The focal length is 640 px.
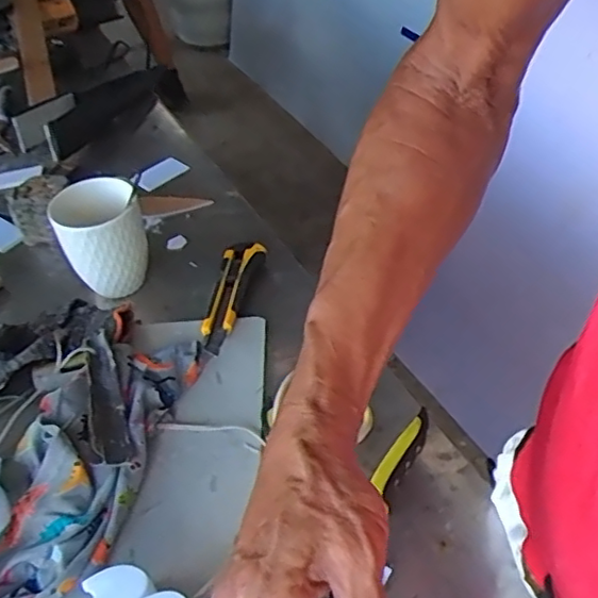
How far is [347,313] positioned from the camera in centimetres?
32.5

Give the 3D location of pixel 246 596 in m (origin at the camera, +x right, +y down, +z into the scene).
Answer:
(-0.021, 0.118, 0.254)

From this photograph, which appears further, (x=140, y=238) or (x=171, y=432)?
(x=140, y=238)

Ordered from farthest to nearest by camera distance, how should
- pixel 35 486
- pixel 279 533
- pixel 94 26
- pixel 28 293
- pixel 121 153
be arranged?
1. pixel 94 26
2. pixel 121 153
3. pixel 28 293
4. pixel 35 486
5. pixel 279 533

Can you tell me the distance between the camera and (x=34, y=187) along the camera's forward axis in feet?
2.323

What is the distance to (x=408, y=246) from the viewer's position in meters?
0.345

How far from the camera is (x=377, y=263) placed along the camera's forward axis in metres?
0.335

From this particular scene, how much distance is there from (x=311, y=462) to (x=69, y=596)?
256mm

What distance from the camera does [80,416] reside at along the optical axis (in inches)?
19.81

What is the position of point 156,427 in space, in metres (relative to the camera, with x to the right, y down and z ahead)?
(-0.116, 0.105, 0.523)

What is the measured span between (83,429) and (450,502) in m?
0.285

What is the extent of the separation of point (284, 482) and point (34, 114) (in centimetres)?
71.5

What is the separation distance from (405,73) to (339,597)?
0.278 metres

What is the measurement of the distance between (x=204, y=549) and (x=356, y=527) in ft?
0.770

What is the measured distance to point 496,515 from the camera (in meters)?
0.468

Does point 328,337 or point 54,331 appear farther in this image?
point 54,331

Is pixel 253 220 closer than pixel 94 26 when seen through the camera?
Yes

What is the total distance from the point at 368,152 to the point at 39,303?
1.423 feet

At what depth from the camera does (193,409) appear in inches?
21.42

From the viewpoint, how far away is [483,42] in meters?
0.328

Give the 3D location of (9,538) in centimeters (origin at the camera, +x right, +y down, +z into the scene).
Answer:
(-21.1, 17.5, 46.4)

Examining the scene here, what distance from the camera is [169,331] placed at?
0.609 metres

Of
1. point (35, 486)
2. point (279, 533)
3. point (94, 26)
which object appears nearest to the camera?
point (279, 533)
